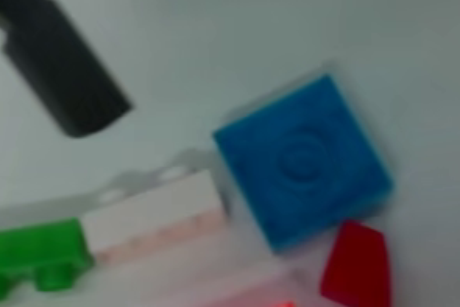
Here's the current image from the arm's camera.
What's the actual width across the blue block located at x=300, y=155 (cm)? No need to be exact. 3
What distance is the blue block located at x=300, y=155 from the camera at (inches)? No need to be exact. 9
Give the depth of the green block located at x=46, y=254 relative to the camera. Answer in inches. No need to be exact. 8
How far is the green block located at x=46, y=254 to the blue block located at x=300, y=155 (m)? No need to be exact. 0.06
